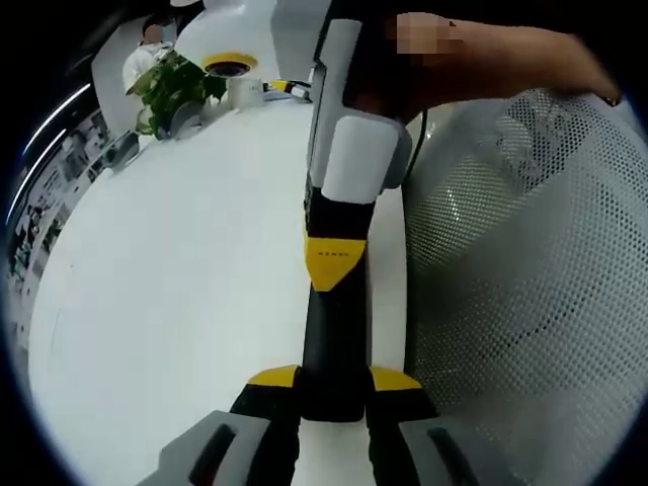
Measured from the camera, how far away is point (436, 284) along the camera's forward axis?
0.15m

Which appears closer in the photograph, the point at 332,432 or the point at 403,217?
the point at 332,432

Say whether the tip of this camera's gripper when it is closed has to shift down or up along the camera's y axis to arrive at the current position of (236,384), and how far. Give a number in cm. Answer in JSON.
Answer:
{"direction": "down", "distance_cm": 3.6}

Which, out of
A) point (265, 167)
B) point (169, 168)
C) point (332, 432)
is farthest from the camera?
point (169, 168)

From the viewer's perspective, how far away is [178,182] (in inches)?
9.69

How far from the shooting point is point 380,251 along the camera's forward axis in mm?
168

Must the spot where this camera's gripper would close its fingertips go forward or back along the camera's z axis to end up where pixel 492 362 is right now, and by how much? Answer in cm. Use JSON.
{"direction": "back", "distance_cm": 3.7}

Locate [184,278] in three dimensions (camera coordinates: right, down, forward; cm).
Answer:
(-13.5, 2.0, 15.8)

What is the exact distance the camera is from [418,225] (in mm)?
187

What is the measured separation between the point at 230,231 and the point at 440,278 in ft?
0.62

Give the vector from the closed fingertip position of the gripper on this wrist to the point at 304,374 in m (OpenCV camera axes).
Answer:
(-0.013, 0.013, -0.023)

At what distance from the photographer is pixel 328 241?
0.321 ft

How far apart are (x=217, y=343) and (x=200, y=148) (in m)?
0.36

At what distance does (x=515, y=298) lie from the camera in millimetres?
87

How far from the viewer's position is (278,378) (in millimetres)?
86

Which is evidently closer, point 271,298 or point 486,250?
point 486,250

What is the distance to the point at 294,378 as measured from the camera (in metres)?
0.09

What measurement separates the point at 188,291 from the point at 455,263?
0.711 feet

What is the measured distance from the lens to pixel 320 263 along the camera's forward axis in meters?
0.11

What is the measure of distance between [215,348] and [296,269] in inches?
3.46

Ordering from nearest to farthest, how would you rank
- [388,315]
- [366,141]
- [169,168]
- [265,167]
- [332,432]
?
[366,141] → [332,432] → [388,315] → [265,167] → [169,168]

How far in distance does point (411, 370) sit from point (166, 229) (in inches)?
11.13

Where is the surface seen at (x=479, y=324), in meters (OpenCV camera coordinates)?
(0.091, 0.043, 0.106)

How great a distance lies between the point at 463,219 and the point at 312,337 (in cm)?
13.8

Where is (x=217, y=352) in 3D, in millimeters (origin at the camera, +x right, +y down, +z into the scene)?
(-84, 69, 126)

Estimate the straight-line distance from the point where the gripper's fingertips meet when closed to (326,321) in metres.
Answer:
0.02
